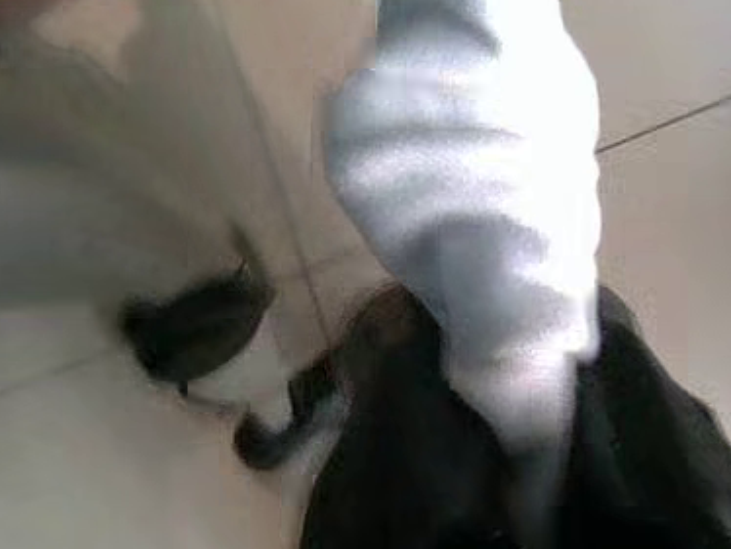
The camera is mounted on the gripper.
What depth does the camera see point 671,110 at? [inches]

31 in

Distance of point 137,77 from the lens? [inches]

37 in

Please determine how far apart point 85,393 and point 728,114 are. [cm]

73 cm

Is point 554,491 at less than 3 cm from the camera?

Nope

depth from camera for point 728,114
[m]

0.77 m

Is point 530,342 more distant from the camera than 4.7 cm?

Yep

